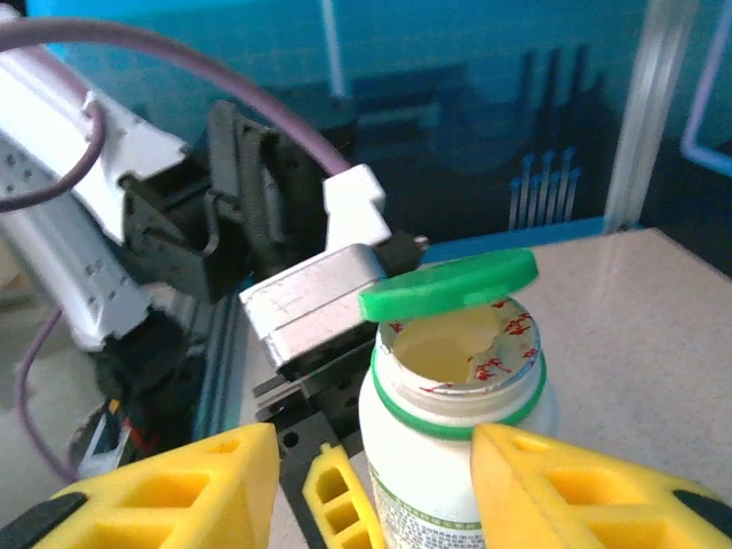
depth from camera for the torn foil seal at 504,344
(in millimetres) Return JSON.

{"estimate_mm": 99}

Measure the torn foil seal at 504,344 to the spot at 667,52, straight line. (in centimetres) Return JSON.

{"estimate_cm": 79.8}

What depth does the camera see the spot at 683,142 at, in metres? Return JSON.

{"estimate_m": 0.695}

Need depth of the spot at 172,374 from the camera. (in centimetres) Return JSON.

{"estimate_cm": 47.8}

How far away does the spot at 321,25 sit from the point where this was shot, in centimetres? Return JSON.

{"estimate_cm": 60.3}

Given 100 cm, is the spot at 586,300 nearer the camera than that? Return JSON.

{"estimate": true}

